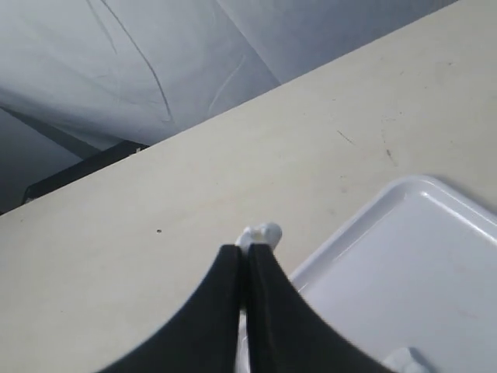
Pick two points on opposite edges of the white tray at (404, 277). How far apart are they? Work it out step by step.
Real size ≈ 14.3 cm
Opposite edges: (393, 183), (393, 350)
Apparent size = 350 − 183 = 167 px
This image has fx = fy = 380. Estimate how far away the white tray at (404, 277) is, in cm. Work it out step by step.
Depth = focal length × real size / apparent size = 380 × 14.3 / 167 = 32.5 cm
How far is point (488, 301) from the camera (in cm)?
28.1
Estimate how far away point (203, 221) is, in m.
0.496
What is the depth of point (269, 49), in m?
0.669
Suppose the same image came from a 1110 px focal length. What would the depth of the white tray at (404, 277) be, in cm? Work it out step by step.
Depth = focal length × real size / apparent size = 1110 × 14.3 / 167 = 95.0 cm
